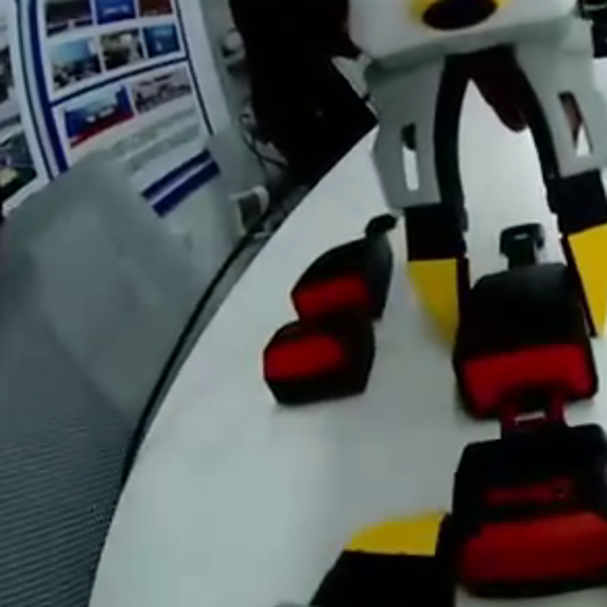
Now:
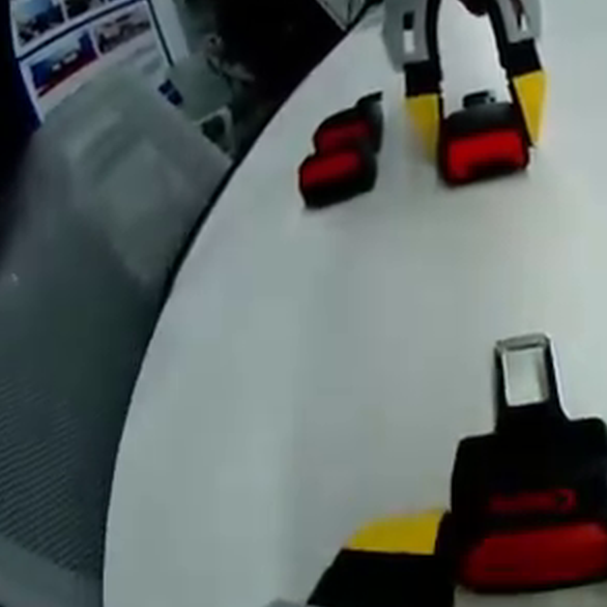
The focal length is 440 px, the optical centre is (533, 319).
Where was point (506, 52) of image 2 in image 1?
[557, 191]
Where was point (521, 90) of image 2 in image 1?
[579, 253]
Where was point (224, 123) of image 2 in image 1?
[260, 202]
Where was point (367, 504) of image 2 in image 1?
out of view
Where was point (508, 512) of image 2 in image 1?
on the gripper
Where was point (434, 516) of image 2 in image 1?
on the gripper
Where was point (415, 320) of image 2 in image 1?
out of view
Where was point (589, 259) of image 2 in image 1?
out of view
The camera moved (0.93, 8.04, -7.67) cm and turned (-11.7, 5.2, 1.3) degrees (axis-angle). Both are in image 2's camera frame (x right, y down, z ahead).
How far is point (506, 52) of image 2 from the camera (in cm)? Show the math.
In image 1: (557, 191)
Lens distortion: too large to triangulate
Estimated depth ≈ 23.2 cm
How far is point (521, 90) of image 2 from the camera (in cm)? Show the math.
In image 1: (579, 253)
Lens distortion: too large to triangulate
Estimated depth ≈ 24.3 cm
